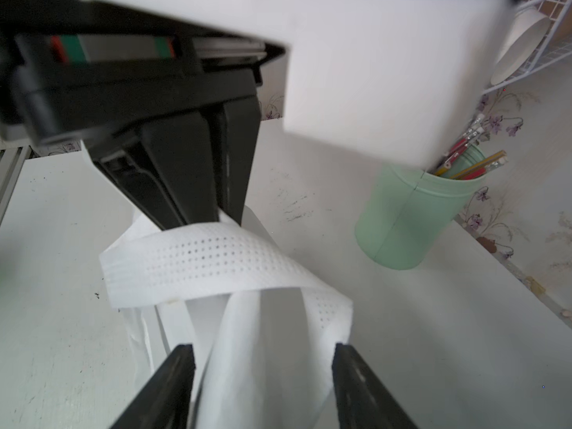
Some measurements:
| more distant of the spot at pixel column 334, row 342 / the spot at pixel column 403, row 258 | the spot at pixel column 403, row 258 |
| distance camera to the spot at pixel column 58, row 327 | 289 millimeters |
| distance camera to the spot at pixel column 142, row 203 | 106 millimeters |
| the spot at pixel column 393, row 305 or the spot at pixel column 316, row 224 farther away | the spot at pixel column 316, row 224 |
